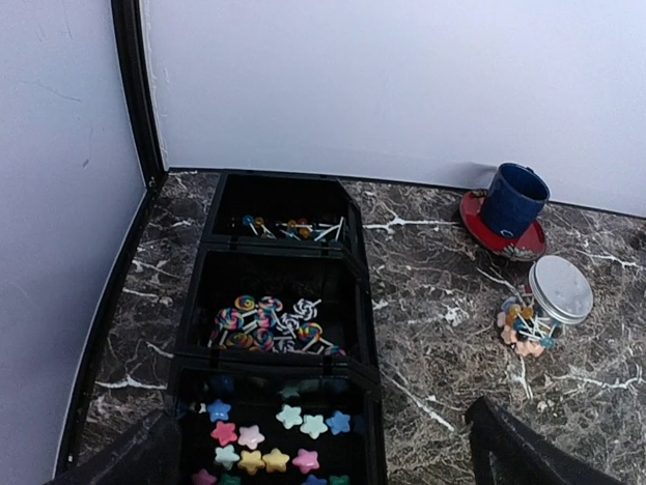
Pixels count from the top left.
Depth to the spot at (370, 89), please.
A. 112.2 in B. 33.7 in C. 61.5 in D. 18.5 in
D
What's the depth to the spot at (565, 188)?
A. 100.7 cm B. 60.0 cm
B
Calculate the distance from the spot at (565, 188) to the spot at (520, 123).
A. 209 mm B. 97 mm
A
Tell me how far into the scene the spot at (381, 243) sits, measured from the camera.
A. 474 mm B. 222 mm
A
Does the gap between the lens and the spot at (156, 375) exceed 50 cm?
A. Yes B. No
B
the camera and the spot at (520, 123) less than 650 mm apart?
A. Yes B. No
A
